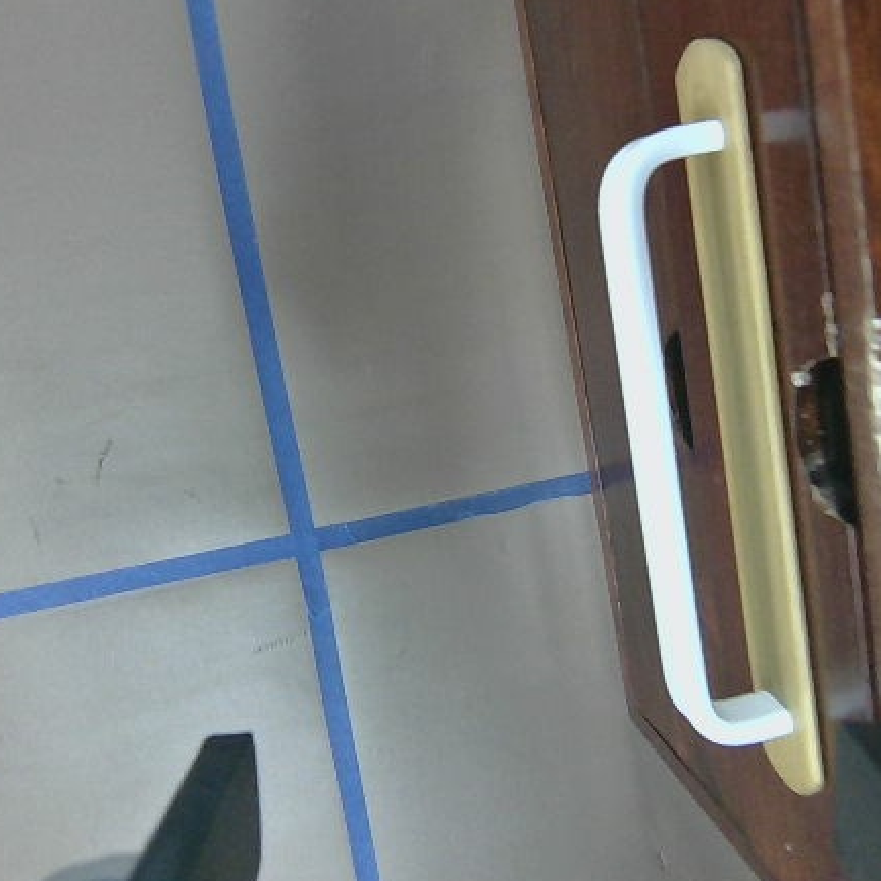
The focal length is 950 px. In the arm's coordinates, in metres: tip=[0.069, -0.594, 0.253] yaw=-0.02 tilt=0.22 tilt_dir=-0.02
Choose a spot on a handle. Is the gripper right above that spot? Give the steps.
Handle: pixel (743, 720)
Spot straight below the gripper: (374, 484)
Error right in the image ≈ 0.080 m
Error up in the image ≈ -0.038 m
Image right, in the arm's axes = (cos(yaw), sin(yaw)) = (cos(-0.02), sin(-0.02)) = (1.000, -0.020)
Image up, in the arm's axes = (-sin(yaw), cos(yaw)) = (0.020, 1.000)
Move = error right * image right + error up * image up = 0.080 * (1.000, -0.020) + (-0.038) * (0.020, 1.000) = (0.079, -0.040) m
Target = tip + move = (0.069, -0.594) + (0.079, -0.040) = (0.148, -0.634) m
Length of the move = sqrt(0.079^2 + (-0.040)^2) = 0.089 m
Lined up (within 0.02 m)? 0.089 >= 0.02, so no
